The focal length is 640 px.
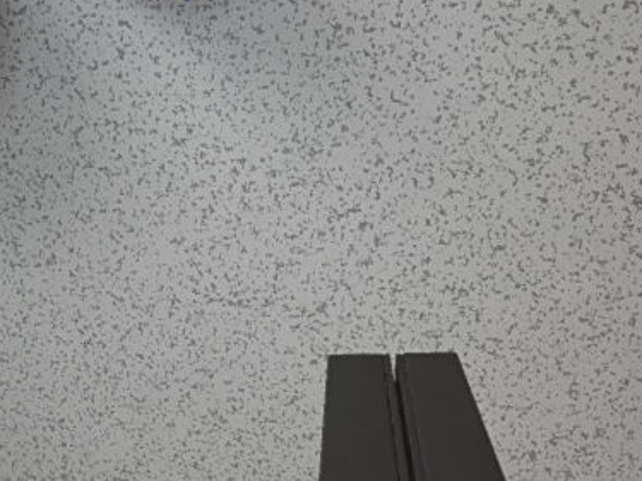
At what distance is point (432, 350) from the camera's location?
1.142 ft

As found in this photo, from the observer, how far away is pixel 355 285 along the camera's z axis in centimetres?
34.7

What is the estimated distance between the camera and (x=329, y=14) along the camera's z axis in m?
0.32

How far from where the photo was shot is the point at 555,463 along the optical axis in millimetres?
351

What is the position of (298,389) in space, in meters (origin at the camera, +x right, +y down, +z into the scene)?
(-0.013, 0.087, 0.370)

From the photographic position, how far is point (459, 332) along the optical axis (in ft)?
1.12

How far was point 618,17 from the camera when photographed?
0.953ft

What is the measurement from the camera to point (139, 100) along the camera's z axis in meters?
0.34

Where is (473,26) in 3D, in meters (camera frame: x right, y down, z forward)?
(0.072, -0.101, 0.304)

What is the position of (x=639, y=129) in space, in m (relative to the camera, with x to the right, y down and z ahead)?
(0.150, -0.052, 0.300)

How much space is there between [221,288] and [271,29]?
14.1 centimetres

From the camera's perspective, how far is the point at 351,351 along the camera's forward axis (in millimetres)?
358

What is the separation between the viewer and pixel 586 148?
30.7 centimetres
